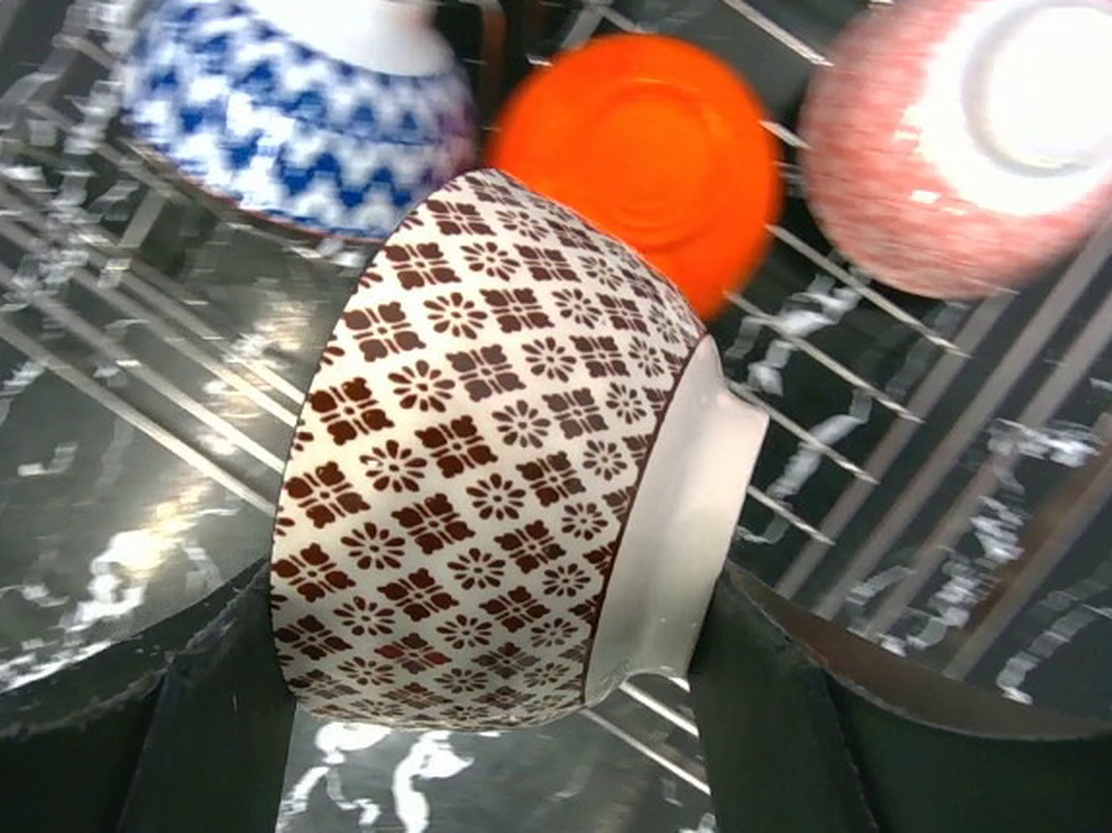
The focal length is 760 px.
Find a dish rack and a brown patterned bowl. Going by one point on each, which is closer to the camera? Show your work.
Dish rack: pixel (43, 227), depth ≈ 33.5 cm
Brown patterned bowl: pixel (525, 446), depth ≈ 10.5 cm
Comparison: 10.5 < 33.5
Closer to the camera: brown patterned bowl
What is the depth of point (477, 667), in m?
0.117
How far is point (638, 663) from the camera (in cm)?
13.2
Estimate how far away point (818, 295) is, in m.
0.320
